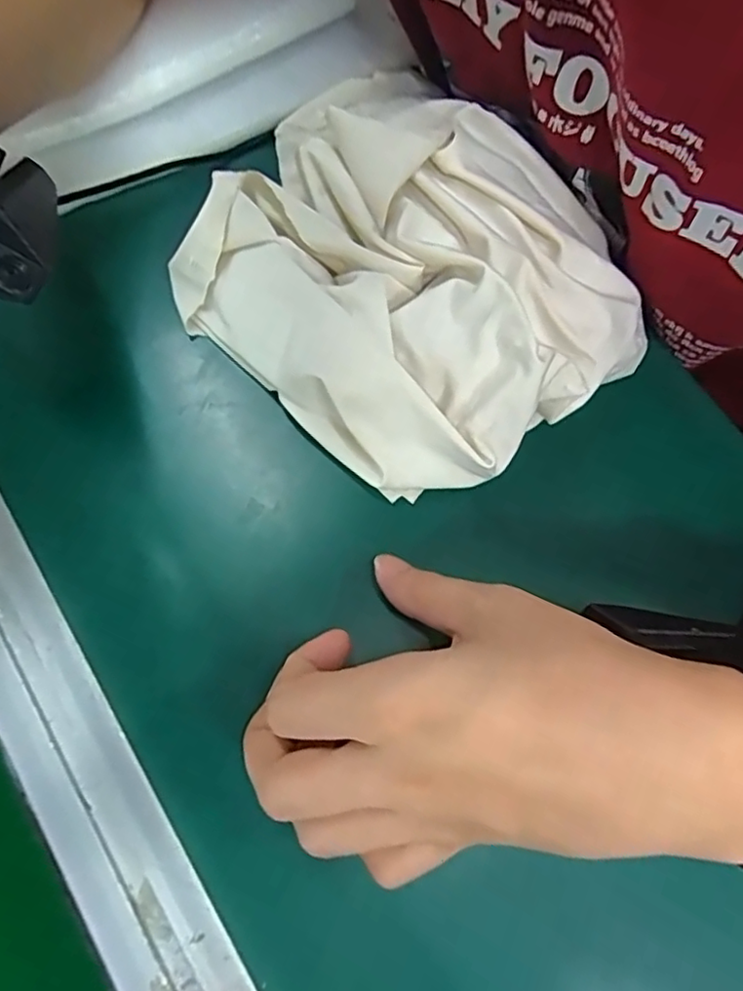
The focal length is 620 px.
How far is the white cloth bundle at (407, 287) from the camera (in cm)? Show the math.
Endpoints: (278, 127), (519, 444)
True size: about 17.6 cm
Apparent size = sqrt((519 - 278)^2 + (444 - 127)^2) = 398 px
Distance = focal length * true size / apparent size = 620 * 17.6 / 398 = 27.4 cm
